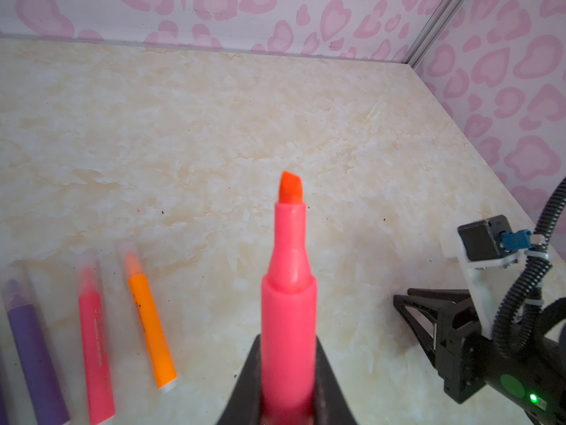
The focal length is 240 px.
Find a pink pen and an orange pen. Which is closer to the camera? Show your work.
Pink pen: at (288, 337), depth ≈ 5.8 cm
Orange pen: at (156, 341), depth ≈ 20.7 cm
Depths: 5.8 < 20.7
Closer to the camera: pink pen
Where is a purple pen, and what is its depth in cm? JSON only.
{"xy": [23, 321], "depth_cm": 18.9}
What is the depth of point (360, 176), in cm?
39.6
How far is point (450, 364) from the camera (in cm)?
20.9
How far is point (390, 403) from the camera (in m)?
0.252
